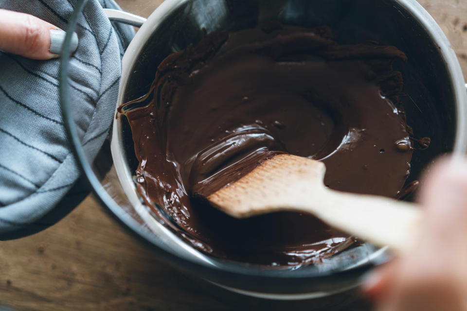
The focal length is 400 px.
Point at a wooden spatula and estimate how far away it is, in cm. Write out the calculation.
Position in the image: (316, 201)
Endpoints: (210, 195), (417, 224)
Apparent size = √((417 − 210)² + (224 − 195)²) = 209 px
Actual size ≈ 10.5 cm
Depth = focal length × actual size ÷ apparent size = 400 × 10.5 ÷ 209 = 20.1 cm
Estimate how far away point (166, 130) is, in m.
0.25
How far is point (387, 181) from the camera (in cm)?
23.4
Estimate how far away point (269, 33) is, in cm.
26.4
